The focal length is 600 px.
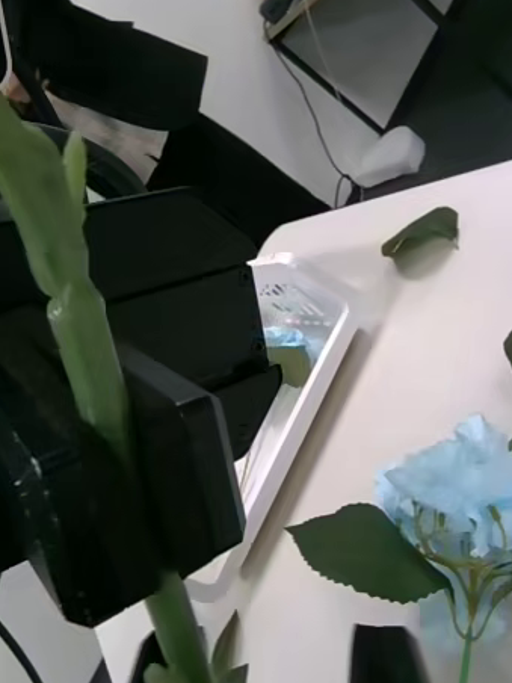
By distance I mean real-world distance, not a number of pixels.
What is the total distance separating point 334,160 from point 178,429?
2.690 metres

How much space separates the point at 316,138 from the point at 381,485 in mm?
2358

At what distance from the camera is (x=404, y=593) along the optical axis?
0.325 meters

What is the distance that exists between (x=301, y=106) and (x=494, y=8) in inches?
33.40

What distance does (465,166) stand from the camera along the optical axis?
2.008 metres

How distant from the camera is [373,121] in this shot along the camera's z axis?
2.638 meters

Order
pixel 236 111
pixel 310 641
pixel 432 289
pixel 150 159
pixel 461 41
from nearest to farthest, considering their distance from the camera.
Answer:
pixel 310 641, pixel 432 289, pixel 150 159, pixel 461 41, pixel 236 111

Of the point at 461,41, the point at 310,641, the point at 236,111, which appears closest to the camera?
the point at 310,641

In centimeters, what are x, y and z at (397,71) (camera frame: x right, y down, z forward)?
(62.9, -119.5, 262.4)

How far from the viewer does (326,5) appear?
242.6 cm

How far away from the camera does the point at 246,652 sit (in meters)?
0.555

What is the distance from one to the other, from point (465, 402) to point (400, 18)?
257.5 cm

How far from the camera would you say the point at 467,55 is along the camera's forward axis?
6.551ft

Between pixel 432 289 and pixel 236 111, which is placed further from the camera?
pixel 236 111

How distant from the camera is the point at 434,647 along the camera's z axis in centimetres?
39.2

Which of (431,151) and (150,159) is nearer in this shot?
(150,159)

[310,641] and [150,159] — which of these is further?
[150,159]

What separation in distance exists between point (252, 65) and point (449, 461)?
2352 millimetres

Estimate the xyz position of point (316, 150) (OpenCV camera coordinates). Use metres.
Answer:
(0.261, -0.824, 2.566)

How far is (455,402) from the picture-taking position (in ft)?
1.602

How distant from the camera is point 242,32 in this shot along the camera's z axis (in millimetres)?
2329

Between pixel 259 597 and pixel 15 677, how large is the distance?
2.058m

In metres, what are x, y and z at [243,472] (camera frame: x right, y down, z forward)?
(-0.014, 0.156, 0.708)
